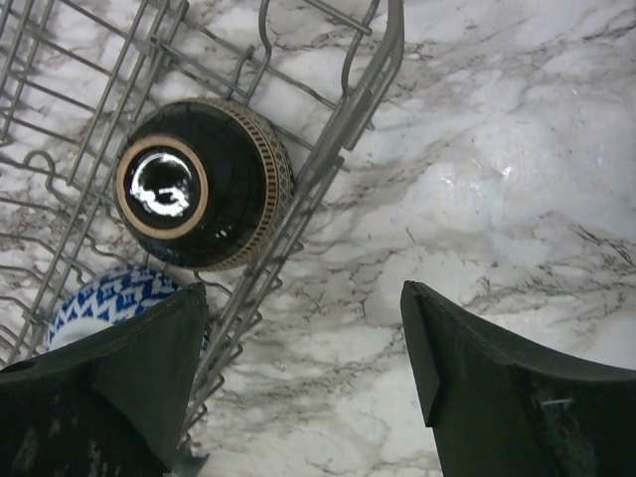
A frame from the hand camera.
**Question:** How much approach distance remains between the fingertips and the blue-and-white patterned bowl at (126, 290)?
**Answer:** 6.1 cm.

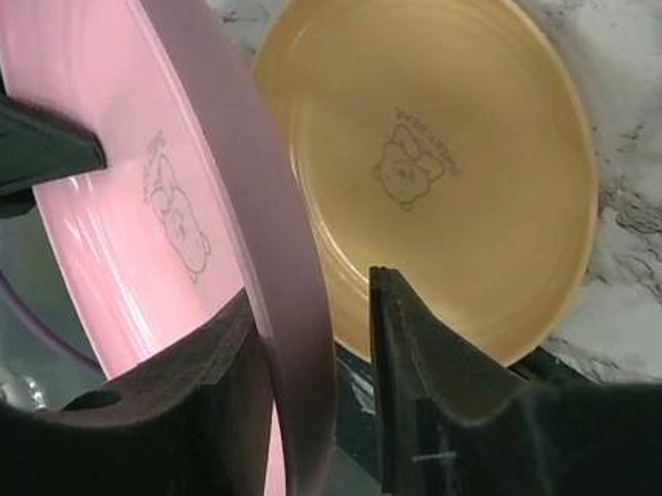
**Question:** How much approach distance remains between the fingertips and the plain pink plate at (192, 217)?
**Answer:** 4.2 cm.

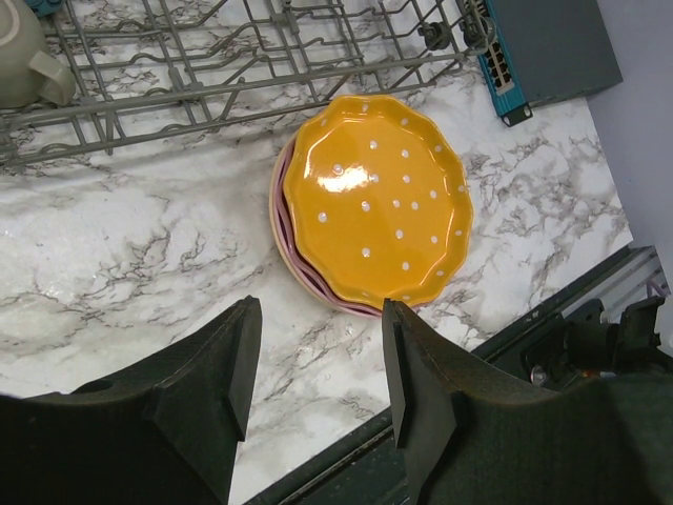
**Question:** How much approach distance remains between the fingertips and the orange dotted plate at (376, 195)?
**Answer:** 20.5 cm.

